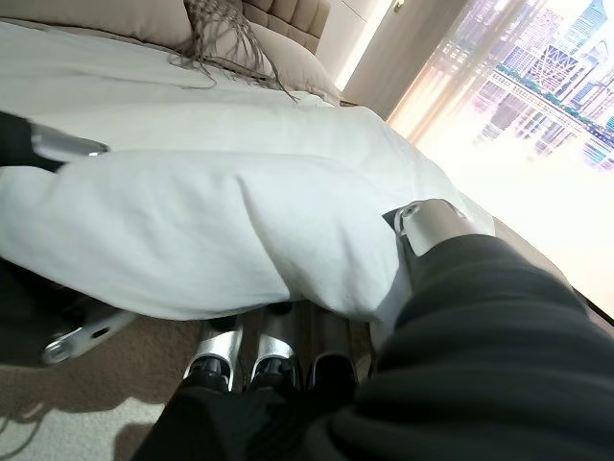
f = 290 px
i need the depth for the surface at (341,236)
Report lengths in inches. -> 3.4 in, roughly.
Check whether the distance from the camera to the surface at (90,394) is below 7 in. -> no
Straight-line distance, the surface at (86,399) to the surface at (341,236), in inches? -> ~11.0 in
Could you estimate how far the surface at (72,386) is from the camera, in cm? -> Somewhere near 24.4 cm.
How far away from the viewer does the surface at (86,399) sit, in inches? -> The camera is 9.5 in from the surface at (86,399).
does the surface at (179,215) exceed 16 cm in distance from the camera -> no
